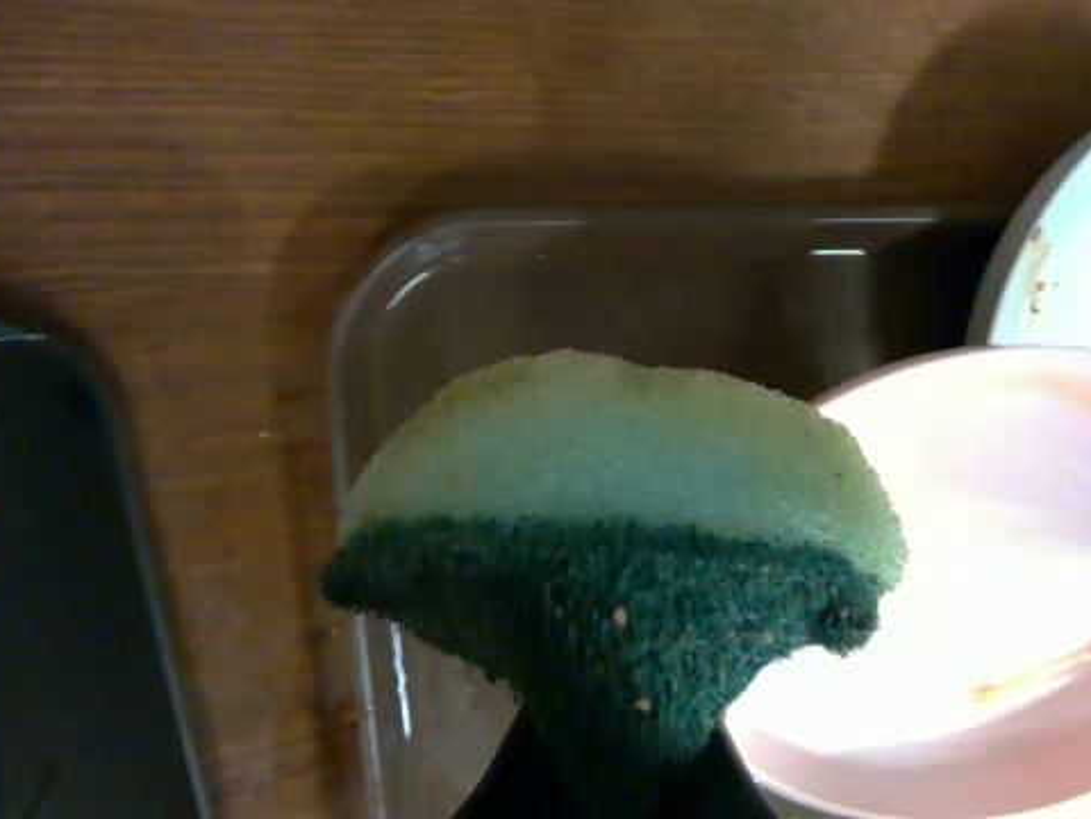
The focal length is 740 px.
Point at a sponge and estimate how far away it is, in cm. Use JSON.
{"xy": [623, 524], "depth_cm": 7.0}
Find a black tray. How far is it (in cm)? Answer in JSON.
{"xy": [10, 594], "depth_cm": 20.3}
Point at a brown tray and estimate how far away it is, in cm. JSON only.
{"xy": [576, 251], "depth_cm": 23.9}
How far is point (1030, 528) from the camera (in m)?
0.229
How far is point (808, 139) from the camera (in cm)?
26.1
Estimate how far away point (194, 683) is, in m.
0.227
